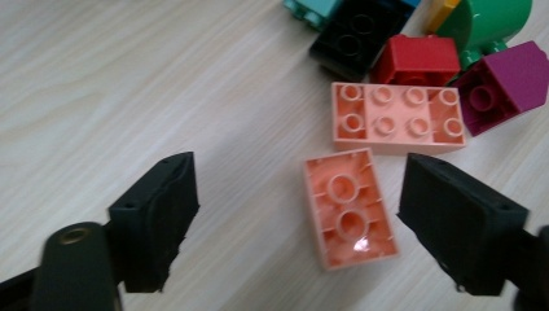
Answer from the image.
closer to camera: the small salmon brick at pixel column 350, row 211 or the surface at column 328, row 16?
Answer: The small salmon brick at pixel column 350, row 211
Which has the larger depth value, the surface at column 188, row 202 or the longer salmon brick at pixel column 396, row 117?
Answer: The longer salmon brick at pixel column 396, row 117
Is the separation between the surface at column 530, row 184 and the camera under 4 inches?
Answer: No
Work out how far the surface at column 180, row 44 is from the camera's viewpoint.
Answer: 173 millimetres
